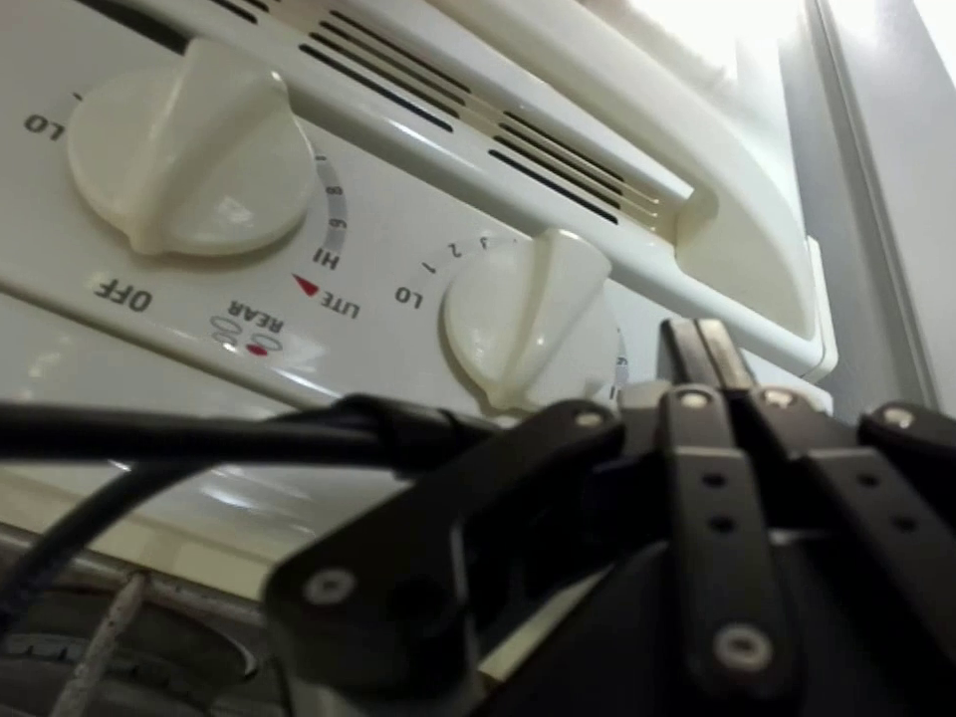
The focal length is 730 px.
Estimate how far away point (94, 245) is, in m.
0.166
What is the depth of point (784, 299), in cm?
27.4
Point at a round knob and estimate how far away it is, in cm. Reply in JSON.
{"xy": [530, 327], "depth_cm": 19.2}
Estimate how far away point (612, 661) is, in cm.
7.5
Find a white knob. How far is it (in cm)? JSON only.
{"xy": [189, 150], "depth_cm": 16.9}
